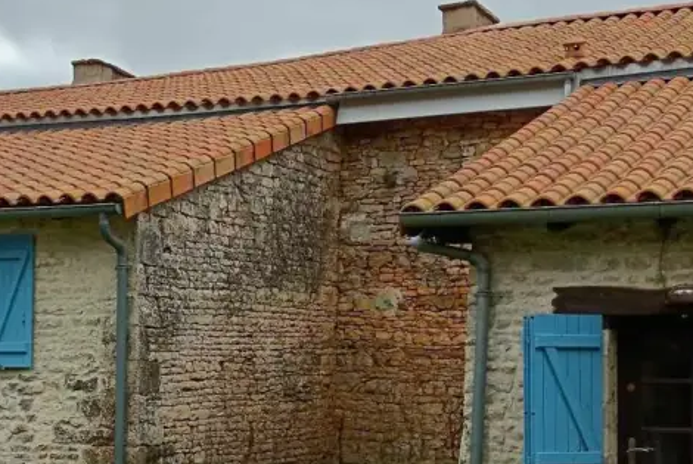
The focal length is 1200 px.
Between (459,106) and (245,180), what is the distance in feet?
8.08

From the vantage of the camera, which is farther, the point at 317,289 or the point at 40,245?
the point at 317,289

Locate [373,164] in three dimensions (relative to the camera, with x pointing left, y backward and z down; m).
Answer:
(-0.29, -13.46, -0.74)

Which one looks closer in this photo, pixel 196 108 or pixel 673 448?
pixel 673 448

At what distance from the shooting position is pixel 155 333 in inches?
408

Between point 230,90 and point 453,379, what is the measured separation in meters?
4.68

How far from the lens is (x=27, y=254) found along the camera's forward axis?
10.4 metres

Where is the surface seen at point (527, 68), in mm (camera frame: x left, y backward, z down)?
(-1788, -12449, -1622)

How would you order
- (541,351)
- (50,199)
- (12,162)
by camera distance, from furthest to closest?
(12,162) → (50,199) → (541,351)

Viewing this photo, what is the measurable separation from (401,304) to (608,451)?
5.33 meters

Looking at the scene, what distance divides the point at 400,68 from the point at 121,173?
4621mm

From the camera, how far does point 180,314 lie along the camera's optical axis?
10733mm

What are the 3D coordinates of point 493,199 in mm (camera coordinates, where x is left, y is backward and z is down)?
(-944, -7975, -201)

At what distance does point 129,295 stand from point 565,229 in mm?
3880

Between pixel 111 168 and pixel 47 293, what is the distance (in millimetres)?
1348

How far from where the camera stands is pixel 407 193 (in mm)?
13210

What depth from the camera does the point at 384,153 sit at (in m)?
13.4

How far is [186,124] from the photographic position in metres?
13.1

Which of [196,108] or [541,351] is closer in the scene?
[541,351]

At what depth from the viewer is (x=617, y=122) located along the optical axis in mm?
9654

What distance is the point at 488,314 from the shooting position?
8296 mm

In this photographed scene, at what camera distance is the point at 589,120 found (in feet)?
32.5

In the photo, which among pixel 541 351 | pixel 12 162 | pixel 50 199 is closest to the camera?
pixel 541 351
